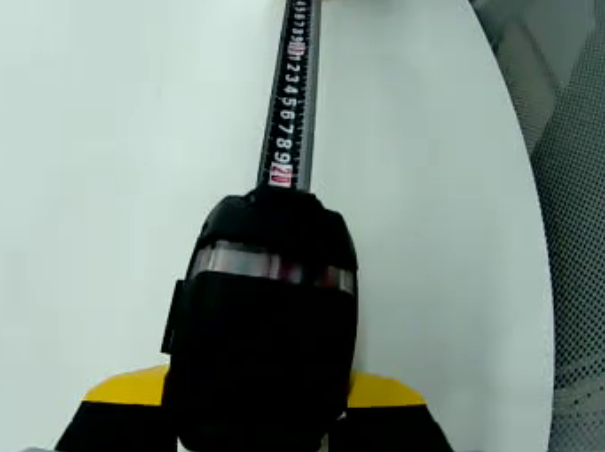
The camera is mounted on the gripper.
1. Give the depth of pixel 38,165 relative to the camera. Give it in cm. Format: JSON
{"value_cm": 17.7}
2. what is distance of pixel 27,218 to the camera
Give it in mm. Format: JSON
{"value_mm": 162}
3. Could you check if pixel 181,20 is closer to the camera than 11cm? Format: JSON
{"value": false}
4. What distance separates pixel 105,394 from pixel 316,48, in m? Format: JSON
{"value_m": 0.244}
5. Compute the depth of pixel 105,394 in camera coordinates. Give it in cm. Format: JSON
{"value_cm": 8.5}
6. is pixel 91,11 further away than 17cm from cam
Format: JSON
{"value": true}
